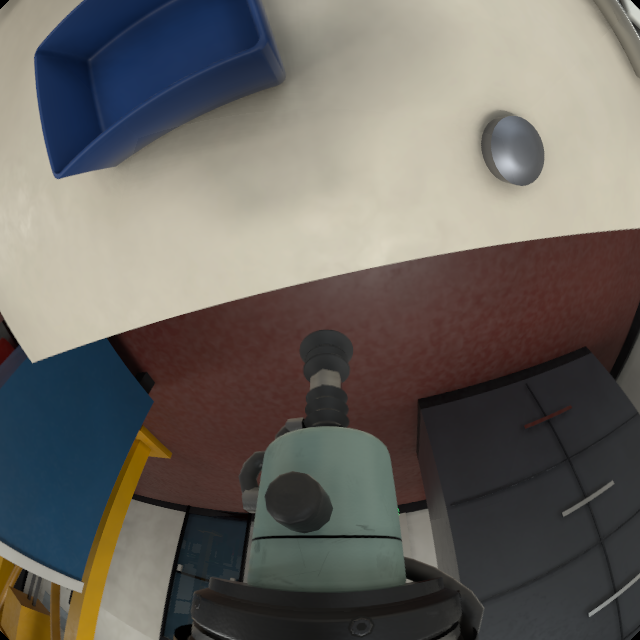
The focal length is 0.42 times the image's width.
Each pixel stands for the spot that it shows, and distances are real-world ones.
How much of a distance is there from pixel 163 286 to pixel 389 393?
138.8cm

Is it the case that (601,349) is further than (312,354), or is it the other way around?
(601,349)

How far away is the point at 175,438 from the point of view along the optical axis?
73.12 inches

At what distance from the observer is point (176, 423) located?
1.72m

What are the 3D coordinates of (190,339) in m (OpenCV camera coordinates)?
(-0.665, 0.100, 1.270)

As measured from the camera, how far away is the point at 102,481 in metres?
0.82

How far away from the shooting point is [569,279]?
101.3 centimetres

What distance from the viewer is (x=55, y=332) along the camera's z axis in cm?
32.0

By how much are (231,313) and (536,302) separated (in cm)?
155.5

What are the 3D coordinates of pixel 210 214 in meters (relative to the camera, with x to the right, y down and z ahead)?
(-0.105, -0.101, 0.230)

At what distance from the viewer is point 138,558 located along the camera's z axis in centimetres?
225.0

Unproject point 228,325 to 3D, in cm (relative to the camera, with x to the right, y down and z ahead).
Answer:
(-43.1, 2.6, 121.6)

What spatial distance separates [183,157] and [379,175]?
183mm

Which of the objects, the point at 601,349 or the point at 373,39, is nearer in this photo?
the point at 373,39

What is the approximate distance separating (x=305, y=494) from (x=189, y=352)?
4.795ft

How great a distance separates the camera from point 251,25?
0.408 ft

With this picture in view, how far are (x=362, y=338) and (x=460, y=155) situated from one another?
1.08 m

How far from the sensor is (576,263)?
3.144 feet

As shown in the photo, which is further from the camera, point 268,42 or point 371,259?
point 371,259

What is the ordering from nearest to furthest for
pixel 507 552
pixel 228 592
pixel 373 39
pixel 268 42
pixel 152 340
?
pixel 228 592, pixel 268 42, pixel 373 39, pixel 507 552, pixel 152 340

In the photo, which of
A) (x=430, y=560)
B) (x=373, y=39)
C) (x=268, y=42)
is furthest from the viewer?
(x=430, y=560)

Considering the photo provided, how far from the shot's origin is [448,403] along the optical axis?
1.39 meters

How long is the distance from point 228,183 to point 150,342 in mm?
1404
